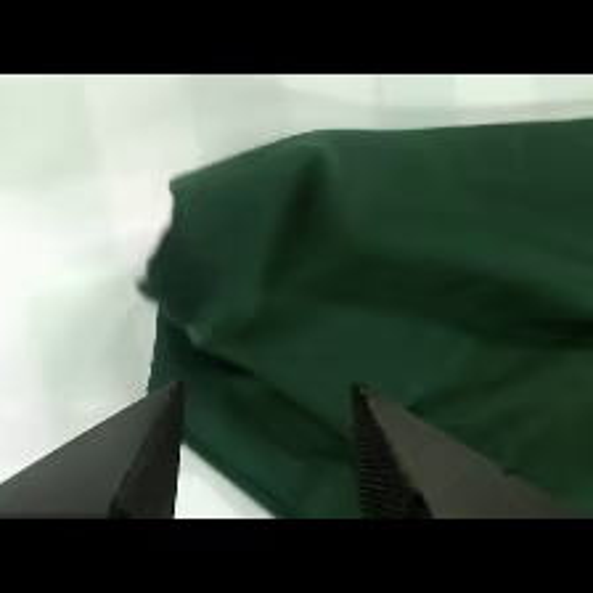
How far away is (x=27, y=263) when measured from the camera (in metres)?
0.242

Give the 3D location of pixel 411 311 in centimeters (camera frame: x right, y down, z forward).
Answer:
(6.1, 0.2, 28.7)

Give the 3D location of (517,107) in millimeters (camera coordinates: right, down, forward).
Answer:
(111, -92, 292)

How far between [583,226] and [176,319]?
0.192m

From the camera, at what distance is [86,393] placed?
0.836 ft

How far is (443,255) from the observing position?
280 mm

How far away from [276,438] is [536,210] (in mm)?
157

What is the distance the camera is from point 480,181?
285 millimetres

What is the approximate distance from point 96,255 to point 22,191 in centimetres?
3.5

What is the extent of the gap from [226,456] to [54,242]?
11.4 cm

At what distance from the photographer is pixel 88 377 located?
254 mm

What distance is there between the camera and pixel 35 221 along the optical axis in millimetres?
241

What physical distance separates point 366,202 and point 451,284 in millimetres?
54

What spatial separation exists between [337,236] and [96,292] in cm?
10.2

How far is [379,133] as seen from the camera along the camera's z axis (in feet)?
0.898

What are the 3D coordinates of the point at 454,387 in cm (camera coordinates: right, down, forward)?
(8.3, 3.8, 29.6)

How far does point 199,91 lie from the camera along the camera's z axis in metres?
0.252

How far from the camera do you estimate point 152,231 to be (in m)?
0.254
